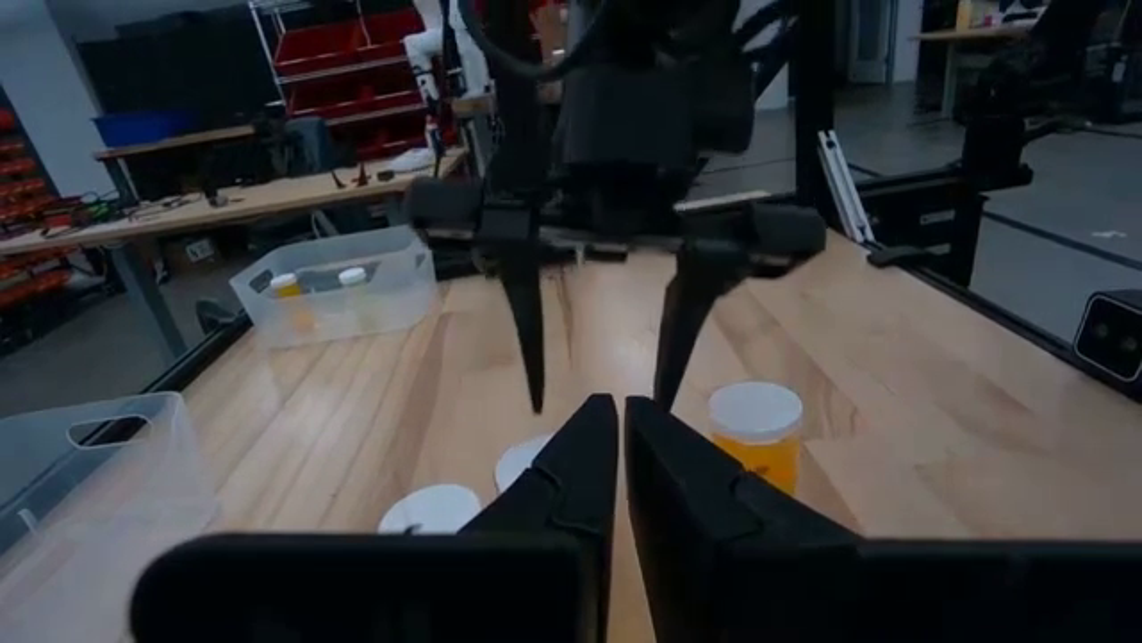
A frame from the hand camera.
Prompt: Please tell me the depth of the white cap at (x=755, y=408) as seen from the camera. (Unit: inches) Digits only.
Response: 11.3

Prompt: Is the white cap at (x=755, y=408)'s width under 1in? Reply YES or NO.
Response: NO.

